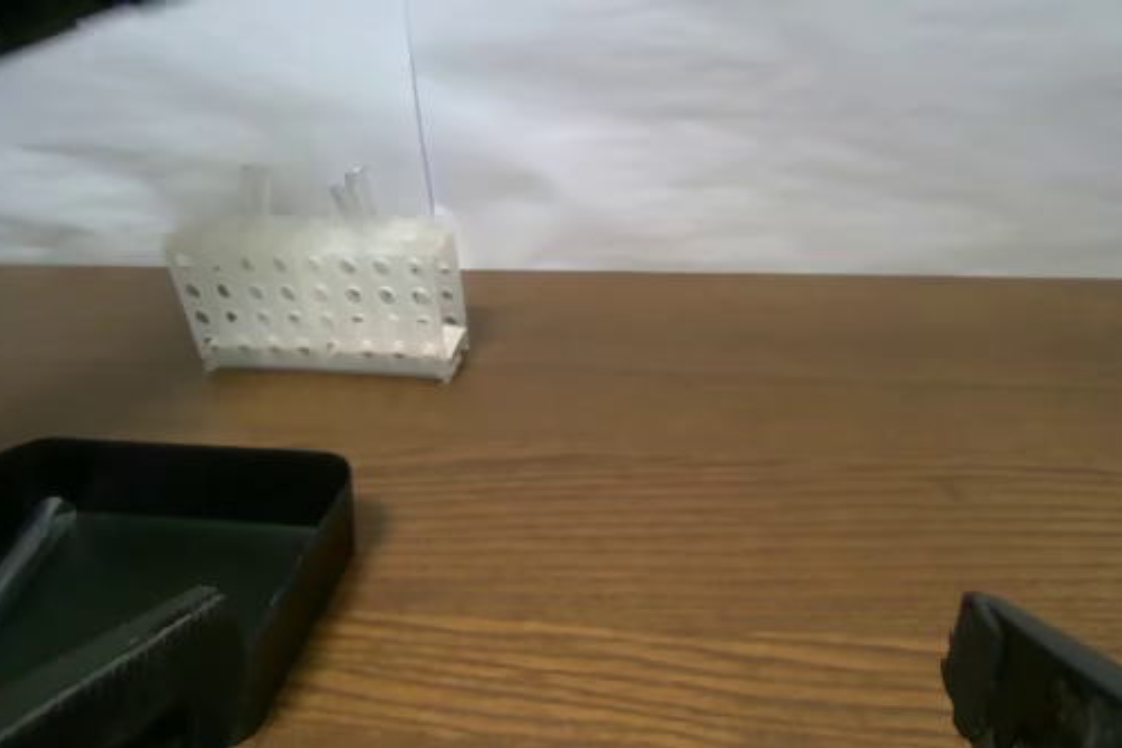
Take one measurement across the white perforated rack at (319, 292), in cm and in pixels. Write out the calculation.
True size ≈ 18.5 cm
Edges: (168, 264), (461, 278)
Size in the image = √((461 - 168)² + (278 - 264)²) = 293 px
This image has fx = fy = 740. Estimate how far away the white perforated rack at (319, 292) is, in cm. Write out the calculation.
Distance from the camera = focal length · true size / size in the image = 740 · 18.5 / 293 = 46.7 cm
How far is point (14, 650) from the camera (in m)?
0.31
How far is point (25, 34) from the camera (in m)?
0.29
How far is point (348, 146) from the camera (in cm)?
59.3
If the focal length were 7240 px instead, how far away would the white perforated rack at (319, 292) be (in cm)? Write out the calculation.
Distance from the camera = focal length · true size / size in the image = 7240 · 18.5 / 293 = 457.1 cm
